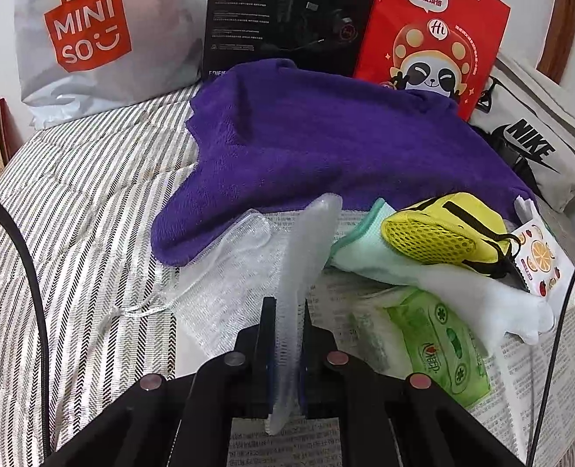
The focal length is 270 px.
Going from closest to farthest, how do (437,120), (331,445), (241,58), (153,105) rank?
(331,445) < (153,105) < (241,58) < (437,120)

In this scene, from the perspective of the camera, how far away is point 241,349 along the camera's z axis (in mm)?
81

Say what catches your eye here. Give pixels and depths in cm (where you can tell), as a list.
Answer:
- striped bedding [68, 205]: 15.0 cm
- purple towel [331, 139]: 23.9 cm
- translucent mesh pouch [228, 288]

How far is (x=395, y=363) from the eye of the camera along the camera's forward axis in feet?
0.33

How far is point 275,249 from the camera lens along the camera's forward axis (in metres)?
0.15

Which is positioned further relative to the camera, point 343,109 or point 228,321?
point 343,109

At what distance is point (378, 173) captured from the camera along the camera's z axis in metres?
0.17

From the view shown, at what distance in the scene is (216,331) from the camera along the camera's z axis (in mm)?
116

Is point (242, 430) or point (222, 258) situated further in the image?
point (222, 258)

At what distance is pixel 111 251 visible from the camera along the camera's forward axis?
5.26 inches

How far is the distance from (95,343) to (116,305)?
0.078 feet

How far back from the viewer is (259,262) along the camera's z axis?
0.14 m

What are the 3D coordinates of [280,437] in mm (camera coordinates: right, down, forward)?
(-3, 84, 87)

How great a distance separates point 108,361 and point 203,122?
0.600 ft

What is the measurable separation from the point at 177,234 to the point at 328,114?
8.95 inches

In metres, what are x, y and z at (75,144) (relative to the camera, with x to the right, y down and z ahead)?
(-0.214, -0.092, 0.198)

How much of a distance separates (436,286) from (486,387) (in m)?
0.06

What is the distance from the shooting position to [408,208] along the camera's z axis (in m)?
0.17
